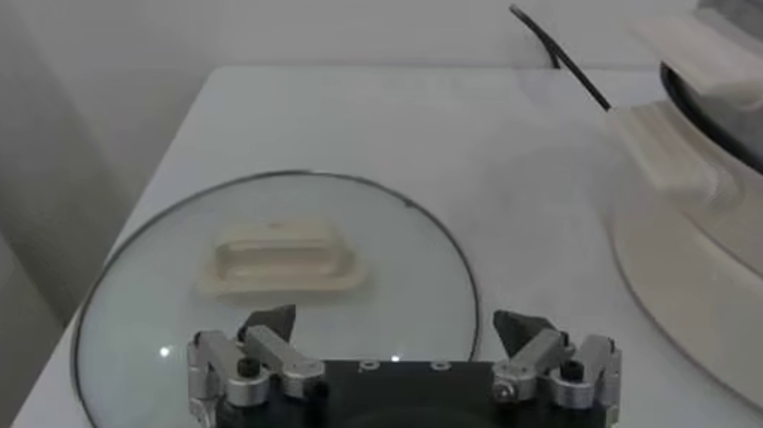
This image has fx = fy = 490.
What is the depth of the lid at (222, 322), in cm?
34.9
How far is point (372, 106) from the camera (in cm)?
57.4
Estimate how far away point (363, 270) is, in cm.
34.5
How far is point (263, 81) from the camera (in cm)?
61.5
